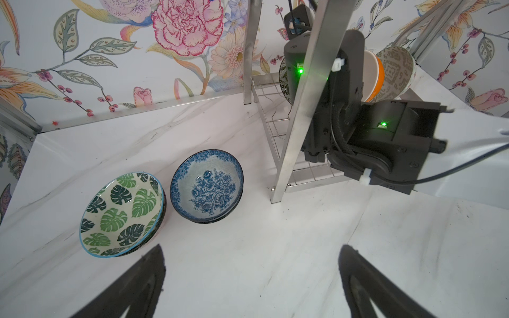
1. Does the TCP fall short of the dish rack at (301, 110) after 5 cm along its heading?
Yes.
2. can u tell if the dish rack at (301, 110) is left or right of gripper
Right.
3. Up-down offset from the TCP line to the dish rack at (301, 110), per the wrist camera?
Up: 4.9 cm.
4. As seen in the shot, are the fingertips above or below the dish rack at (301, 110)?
Below.
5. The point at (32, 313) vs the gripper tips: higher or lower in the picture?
Lower.
